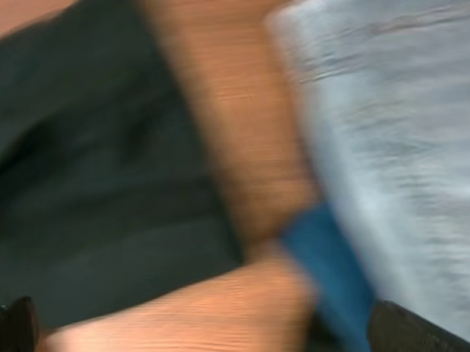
Q: Would the black cloth at 47,201 have to move leftward in the picture to reach its centre?
A. yes B. no
A: B
Q: Turning the camera which way, left or right, would succeed in moving the fabric at 423,72 toward the centre of the frame?
A. left B. right
A: B
